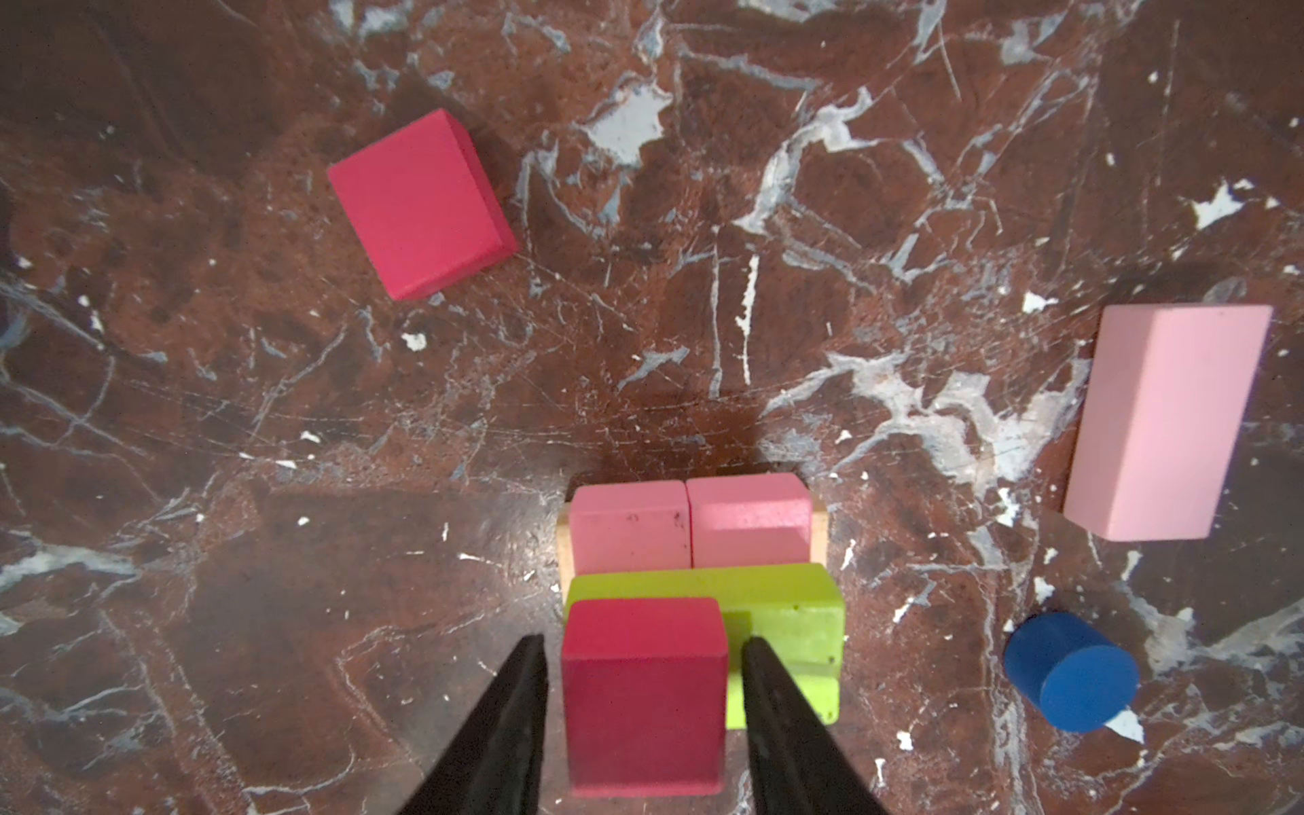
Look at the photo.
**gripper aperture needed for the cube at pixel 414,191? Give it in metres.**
Around 0.032 m across.

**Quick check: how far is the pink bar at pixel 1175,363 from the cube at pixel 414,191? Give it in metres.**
~0.191 m

